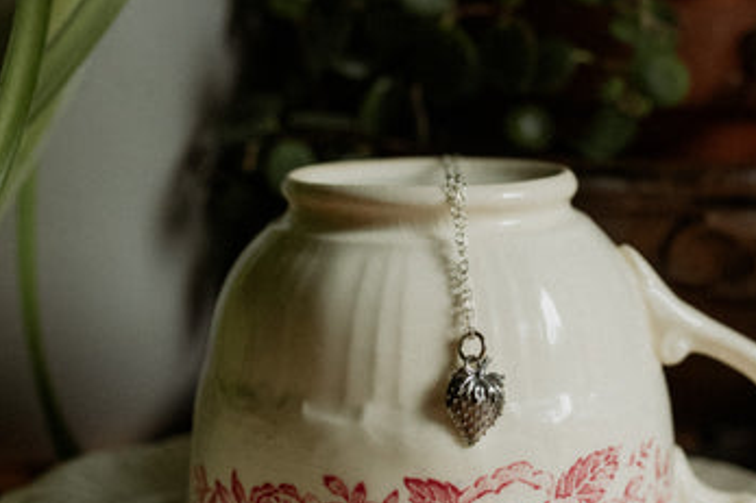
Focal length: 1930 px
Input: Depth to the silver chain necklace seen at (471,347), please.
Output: roughly 317 mm
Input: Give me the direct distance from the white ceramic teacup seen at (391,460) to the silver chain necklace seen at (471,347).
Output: roughly 23 mm
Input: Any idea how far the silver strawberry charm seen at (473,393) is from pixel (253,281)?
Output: roughly 49 mm
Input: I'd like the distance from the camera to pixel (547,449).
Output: roughly 316 mm
